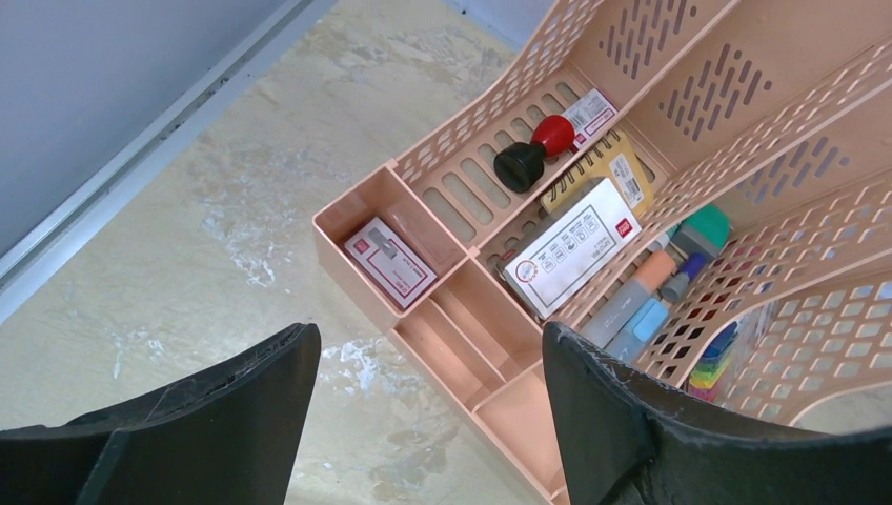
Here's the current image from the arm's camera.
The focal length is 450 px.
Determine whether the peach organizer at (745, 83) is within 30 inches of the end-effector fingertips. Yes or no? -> yes
